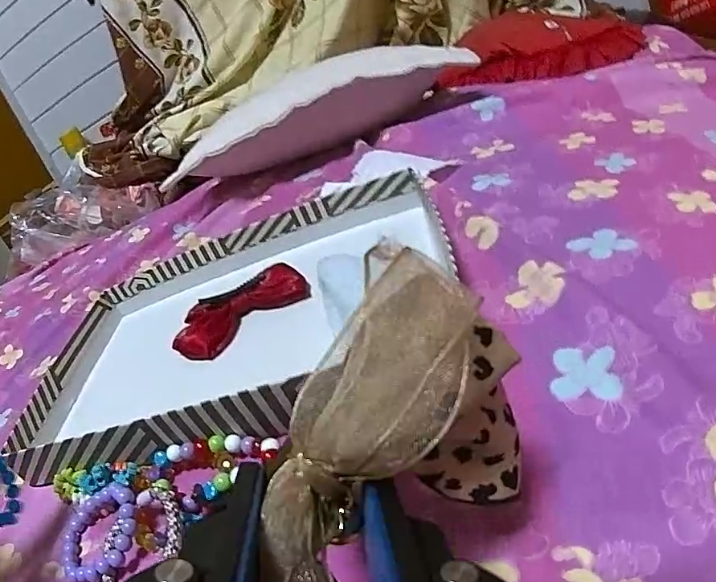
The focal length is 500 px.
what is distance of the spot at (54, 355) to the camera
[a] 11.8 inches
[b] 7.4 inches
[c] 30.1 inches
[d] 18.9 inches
[d] 18.9 inches
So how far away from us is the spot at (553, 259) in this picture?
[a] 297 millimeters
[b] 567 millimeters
[a] 297 millimeters
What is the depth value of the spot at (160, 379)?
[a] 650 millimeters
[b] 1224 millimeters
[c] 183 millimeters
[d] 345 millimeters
[d] 345 millimeters
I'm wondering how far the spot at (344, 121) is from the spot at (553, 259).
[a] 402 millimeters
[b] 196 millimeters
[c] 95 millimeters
[a] 402 millimeters
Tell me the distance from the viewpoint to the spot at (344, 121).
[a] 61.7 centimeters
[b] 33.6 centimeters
[a] 61.7 centimeters
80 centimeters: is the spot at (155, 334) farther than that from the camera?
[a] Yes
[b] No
[b] No
